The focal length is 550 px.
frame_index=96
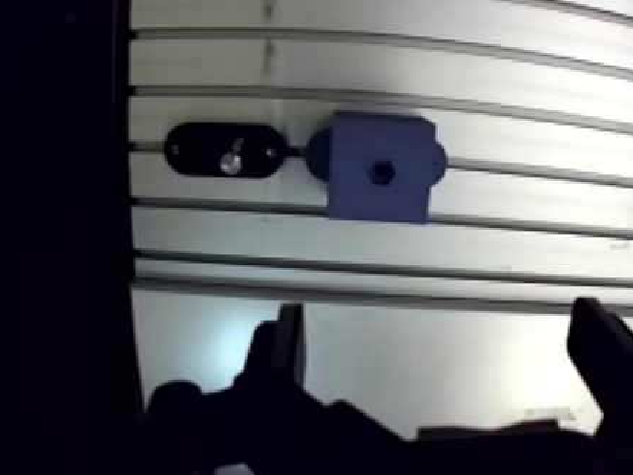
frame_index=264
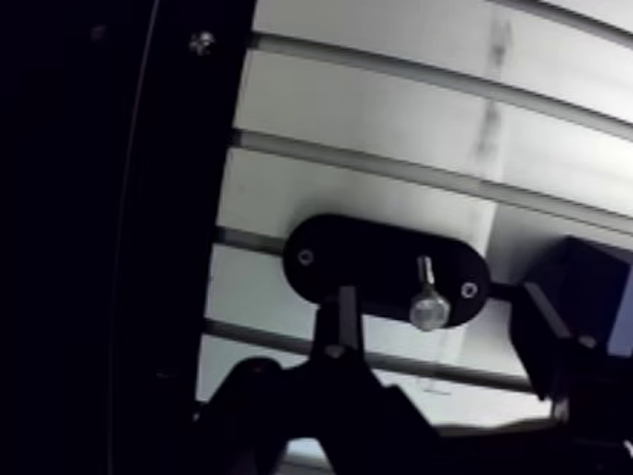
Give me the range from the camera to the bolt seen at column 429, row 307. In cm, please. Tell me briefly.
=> Depth: 22.4 centimeters.
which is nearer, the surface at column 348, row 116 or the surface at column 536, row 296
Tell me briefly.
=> Looks like the surface at column 536, row 296.
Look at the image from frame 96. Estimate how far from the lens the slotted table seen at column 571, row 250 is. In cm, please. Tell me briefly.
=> It's about 47.4 centimeters away.
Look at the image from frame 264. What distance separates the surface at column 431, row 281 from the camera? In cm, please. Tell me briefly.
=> Roughly 24.1 centimeters from the viewpoint.
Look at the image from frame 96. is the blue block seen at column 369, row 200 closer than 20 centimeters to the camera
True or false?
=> False.
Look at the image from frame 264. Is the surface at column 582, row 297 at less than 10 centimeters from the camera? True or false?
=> False.
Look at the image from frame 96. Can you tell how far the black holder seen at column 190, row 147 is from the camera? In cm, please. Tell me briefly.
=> The camera is 45.4 centimeters from the black holder seen at column 190, row 147.
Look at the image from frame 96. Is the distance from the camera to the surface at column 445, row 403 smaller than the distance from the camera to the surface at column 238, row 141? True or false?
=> False.
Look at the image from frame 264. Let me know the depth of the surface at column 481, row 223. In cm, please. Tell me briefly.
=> Maybe 27.0 centimeters.
